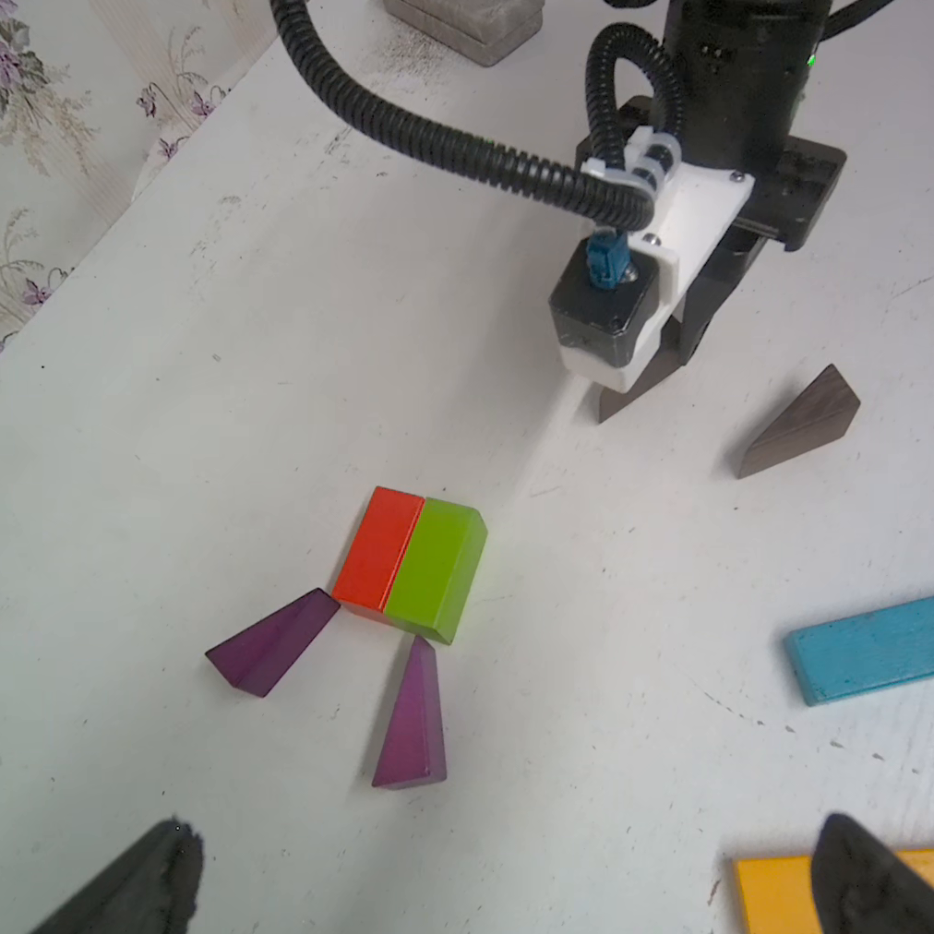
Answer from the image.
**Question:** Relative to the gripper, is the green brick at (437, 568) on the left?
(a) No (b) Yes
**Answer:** b

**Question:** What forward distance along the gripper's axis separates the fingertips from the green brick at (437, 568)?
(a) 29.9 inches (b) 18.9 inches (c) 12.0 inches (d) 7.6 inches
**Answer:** d

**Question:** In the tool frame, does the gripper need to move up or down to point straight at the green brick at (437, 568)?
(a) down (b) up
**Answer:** a

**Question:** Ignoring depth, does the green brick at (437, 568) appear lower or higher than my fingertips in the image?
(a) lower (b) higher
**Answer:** b

